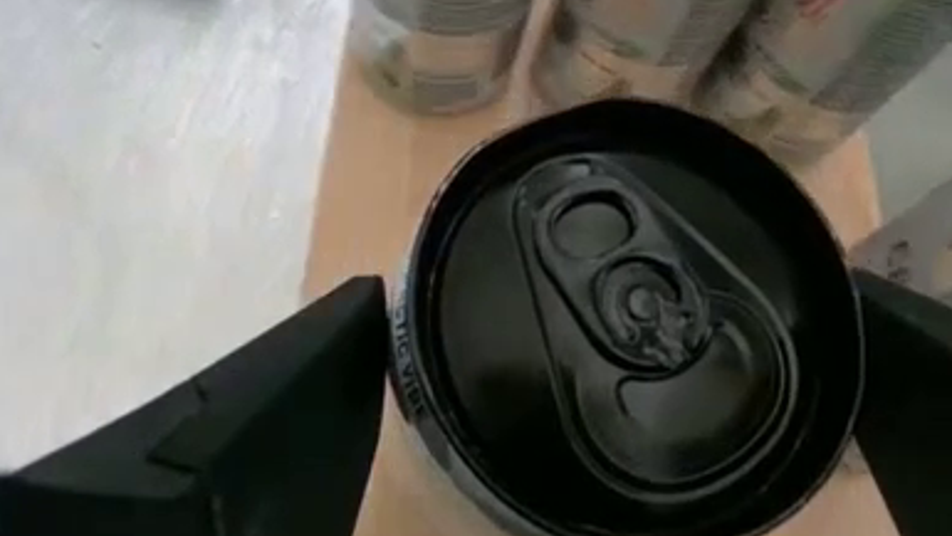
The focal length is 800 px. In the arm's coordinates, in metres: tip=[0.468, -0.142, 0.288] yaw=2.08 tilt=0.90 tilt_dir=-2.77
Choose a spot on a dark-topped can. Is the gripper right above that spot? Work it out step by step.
Dark-topped can: at (624, 324)
Spot straight below the gripper: (602, 320)
Error right in the image ~ 0.000 m
Error up in the image ~ -0.004 m
Image right, in the arm's axes = (cos(yaw), sin(yaw)) = (cos(2.08), sin(2.08)) = (-0.487, 0.873)
Image up, in the arm's axes = (-sin(yaw), cos(yaw)) = (-0.873, -0.487)
Move = error right * image right + error up * image up = 0.000 * (-0.487, 0.873) + (-0.004) * (-0.873, -0.487) = (0.003, 0.002) m
Target = tip + move = (0.468, -0.142) + (0.003, 0.002) = (0.471, -0.140) m
Length of the move = sqrt(0.003**2 + 0.002**2) = 0.004 m
Lined up (within 0.02 m)? 0.004 < 0.02, so yes
